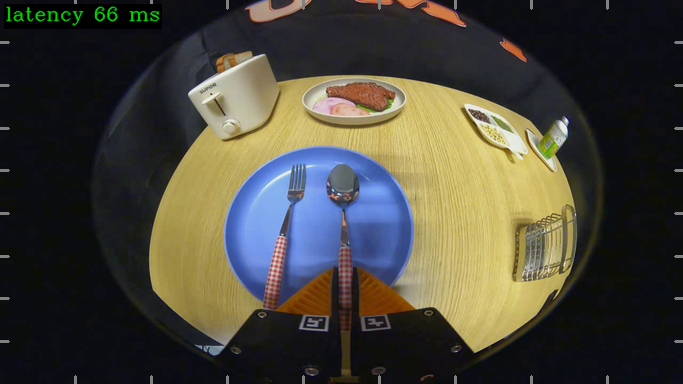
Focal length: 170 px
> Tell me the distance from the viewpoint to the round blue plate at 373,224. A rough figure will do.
0.18 metres.
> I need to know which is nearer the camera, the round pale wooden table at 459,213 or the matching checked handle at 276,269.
The matching checked handle.
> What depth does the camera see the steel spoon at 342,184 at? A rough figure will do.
0.19 metres.
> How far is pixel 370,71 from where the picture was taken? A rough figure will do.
0.43 metres.
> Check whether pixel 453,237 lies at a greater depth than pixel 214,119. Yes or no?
No.
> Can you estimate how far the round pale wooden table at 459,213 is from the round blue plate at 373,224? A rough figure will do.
0.12 metres.
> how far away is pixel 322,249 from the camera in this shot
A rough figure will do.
0.18 metres.
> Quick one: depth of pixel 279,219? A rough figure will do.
0.20 metres.
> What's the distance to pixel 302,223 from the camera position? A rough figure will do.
0.19 metres.
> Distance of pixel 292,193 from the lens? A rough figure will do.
0.21 metres.
